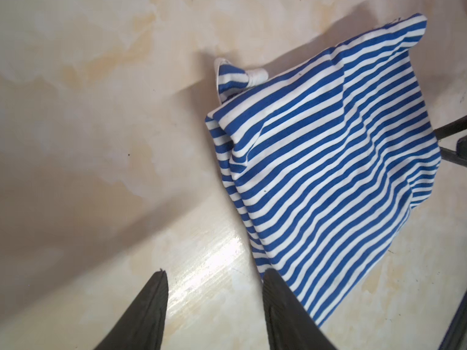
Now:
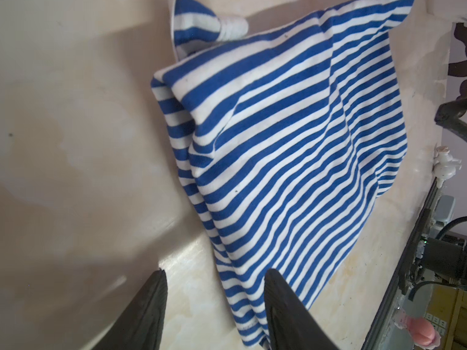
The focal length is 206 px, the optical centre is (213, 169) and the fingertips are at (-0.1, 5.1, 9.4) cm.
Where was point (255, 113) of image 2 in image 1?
[278, 133]
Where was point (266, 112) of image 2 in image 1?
[287, 131]
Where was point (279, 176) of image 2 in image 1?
[303, 181]
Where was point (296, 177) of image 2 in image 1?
[320, 182]
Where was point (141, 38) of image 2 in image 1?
[198, 89]
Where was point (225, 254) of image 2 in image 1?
[258, 241]
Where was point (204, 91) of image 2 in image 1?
[238, 121]
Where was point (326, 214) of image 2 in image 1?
[353, 216]
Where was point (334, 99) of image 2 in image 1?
[351, 116]
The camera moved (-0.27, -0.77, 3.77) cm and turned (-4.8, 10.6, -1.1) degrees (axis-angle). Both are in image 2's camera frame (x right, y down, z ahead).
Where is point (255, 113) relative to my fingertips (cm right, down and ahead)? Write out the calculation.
In image 1: (278, 133)
Lens distortion: small
Corrected for the turn = (278, 133) rotated by (4.8, -10.6, 1.1) degrees = (240, 118)
Disparity in x = 240 − 255 = -15 px
Pixels from centre = 240 − 213 = 27 px
Depth = (focal length × move right − pixels from centre × move ahead) / disparity = (206 × (-0.27) − 27 × 3.77) / (-15) = (-55.62 − 101.79) / (-15) = -157.41 / (-15) = 10.5 cm
Right of the camera ≈ 2.1 cm
Down from the camera ≈ -2.6 cm
From the fingertips = (right, down, depth) − fingertips = (2.1, -2.6, 10.5) − (-0.1, 5.1, 9.4) = (2.2, -7.7, 1.1) cm
Between the fingers? no
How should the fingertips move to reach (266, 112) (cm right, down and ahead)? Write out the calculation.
In image 1: (287, 131)
Lens distortion: small
Corrected for the turn = (287, 131) rotated by (4.8, -10.6, 1.1) degrees = (248, 116)
Disparity in x = 248 − 266 = -18 px
Pixels from centre = 248 − 213 = 35 px
Depth = (focal length × move right − pixels from centre × move ahead) / disparity = (206 × (-0.27) − 35 × 3.77) / (-18) = (-55.62 − 131.95) / (-18) = -187.57 / (-18) = 10.4 cm
Right of the camera ≈ 2.7 cm
Down from the camera ≈ -2.7 cm
From the fingertips = (right, down, depth) − fingertips = (2.7, -2.7, 10.4) − (-0.1, 5.1, 9.4) = (2.8, -7.8, 1.0) cm
Between the fingers? no
